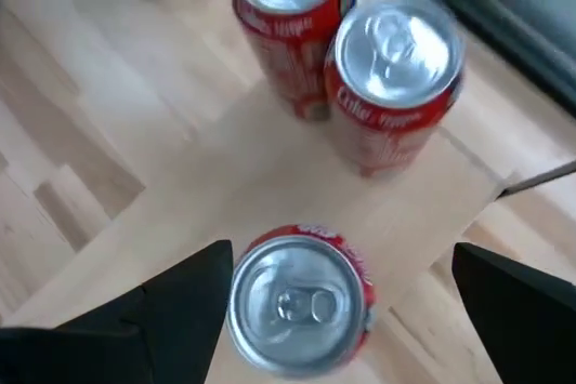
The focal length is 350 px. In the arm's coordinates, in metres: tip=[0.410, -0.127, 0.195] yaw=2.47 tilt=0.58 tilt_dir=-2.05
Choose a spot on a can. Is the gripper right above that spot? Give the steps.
Can: at (298, 305)
Spot straight below the gripper: (354, 257)
Gap right in the image: about -0.021 m
Gap up in the image: about -0.018 m
Image right, in the arm's axes = (cos(yaw), sin(yaw)) = (cos(2.47), sin(2.47)) = (-0.783, 0.622)
Image up, in the arm's axes = (-sin(yaw), cos(yaw)) = (-0.622, -0.783)
Move = gap right * image right + gap up * image up = -0.021 * (-0.783, 0.622) + (-0.018) * (-0.622, -0.783) = (0.028, 0.001) m
New position = tip + move = (0.410, -0.127) + (0.028, 0.001) = (0.438, -0.126) m
Distance to move = sqrt(0.028^2 + 0.001^2) = 0.028 m
Lined up (within 0.02 m)? 0.028 >= 0.02, so no
